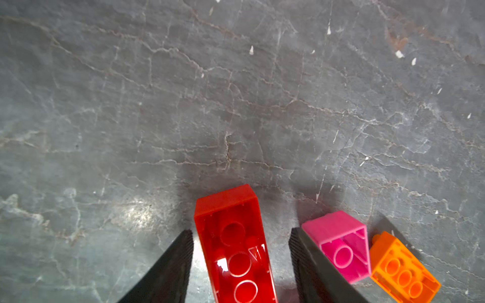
**Question:** Starting from the centre of the picture, which direction leads toward the pink square near (337, 232), left or right?
**Answer:** right

**Question:** Ignoring the half of the frame that the pink square near (337, 232) is missing from, which half remains to look at, left or right?
**Answer:** right

